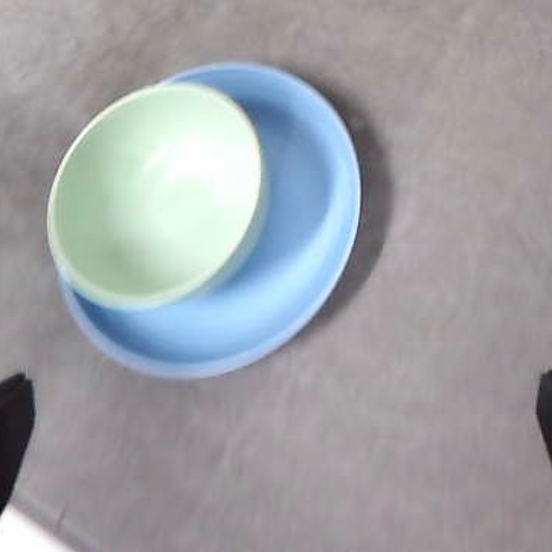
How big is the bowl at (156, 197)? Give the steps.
Real size ≈ 13.0 cm
Opposite edges: (155, 86), (155, 305)
Size in the image = 305 − 86 = 219 px
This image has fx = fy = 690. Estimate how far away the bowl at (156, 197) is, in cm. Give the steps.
Distance from the camera = focal length × real size / size in the image = 690 × 13.0 / 219 = 41.0 cm
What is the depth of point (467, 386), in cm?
35.2
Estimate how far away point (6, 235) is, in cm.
48.7
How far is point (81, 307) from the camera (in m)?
0.422
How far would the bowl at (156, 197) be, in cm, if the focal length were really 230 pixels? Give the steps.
Distance from the camera = focal length × real size / size in the image = 230 × 13.0 / 219 = 13.7 cm
